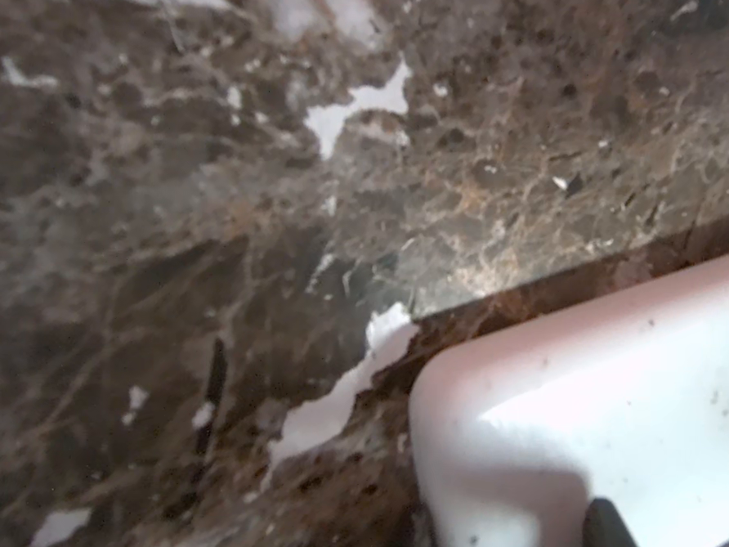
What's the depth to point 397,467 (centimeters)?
10.4 centimeters
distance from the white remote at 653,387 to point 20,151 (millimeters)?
102 millimeters
